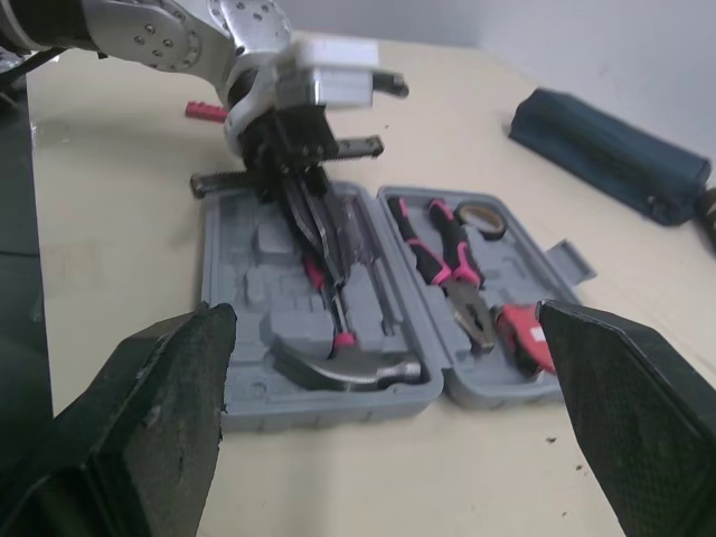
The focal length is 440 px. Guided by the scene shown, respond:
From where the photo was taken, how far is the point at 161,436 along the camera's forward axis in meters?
0.061

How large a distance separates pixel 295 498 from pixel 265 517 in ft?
0.045

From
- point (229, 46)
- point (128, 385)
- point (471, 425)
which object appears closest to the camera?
point (128, 385)

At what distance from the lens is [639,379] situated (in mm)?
66

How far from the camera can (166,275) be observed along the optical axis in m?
0.252

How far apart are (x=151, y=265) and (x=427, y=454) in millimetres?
185

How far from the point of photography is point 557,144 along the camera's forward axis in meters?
0.549

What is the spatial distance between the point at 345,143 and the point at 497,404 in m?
0.173

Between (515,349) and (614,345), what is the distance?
194 millimetres

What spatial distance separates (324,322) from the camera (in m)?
0.236

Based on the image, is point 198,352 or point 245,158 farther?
point 245,158

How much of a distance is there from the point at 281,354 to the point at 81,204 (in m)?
0.180

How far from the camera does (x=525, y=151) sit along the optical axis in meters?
0.563

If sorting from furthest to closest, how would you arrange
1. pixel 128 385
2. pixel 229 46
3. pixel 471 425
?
pixel 229 46 > pixel 471 425 > pixel 128 385

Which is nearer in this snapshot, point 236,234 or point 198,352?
point 198,352

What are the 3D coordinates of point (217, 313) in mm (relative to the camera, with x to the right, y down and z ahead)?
(-30, 9, 93)

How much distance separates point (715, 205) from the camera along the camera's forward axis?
514 mm

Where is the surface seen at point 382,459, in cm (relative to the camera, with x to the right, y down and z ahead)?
(1.1, 8.5, 19.8)

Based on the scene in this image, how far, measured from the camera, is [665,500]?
61 mm

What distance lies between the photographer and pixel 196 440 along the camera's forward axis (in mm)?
73

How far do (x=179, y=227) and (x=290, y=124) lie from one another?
10.3 cm

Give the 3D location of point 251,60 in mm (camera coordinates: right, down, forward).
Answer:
(-66, -130, 269)

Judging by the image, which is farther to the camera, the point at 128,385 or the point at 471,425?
the point at 471,425
